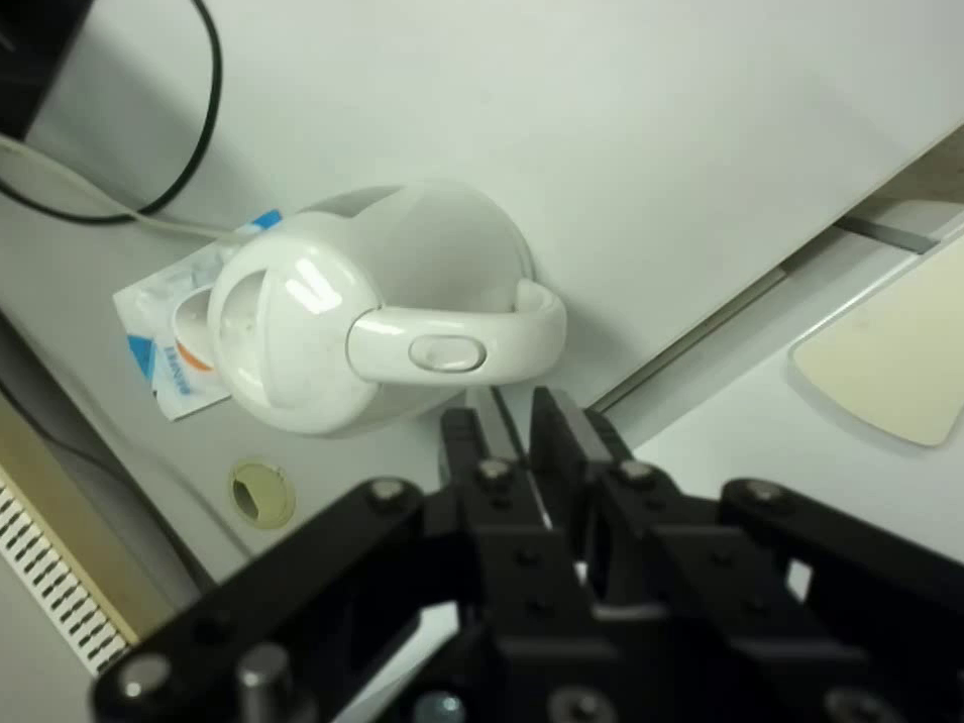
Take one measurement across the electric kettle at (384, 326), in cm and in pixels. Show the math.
Actual size ≈ 13.9 cm
Edge pixels: (346, 198), (411, 413)
Size in the image = √((411 − 346)² + (413 − 198)²) = 225 px
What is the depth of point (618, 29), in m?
0.509
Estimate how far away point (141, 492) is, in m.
0.764
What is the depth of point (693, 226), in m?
0.525
